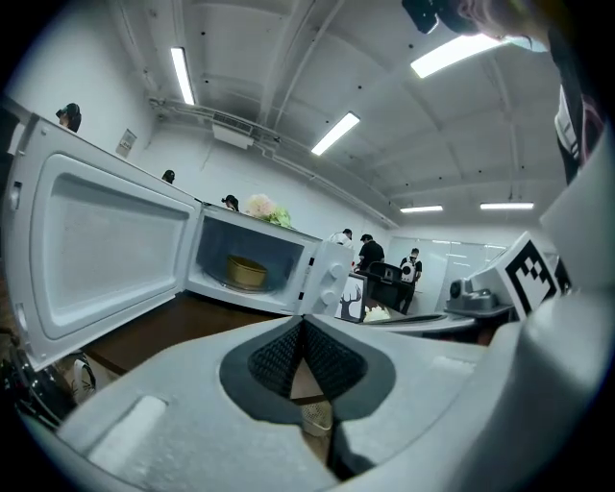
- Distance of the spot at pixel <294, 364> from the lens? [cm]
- I'd estimate 8.3 cm.
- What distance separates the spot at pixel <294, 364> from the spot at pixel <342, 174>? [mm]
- Roughly 4324 mm in a straight line.
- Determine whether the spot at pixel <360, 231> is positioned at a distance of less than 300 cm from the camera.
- no
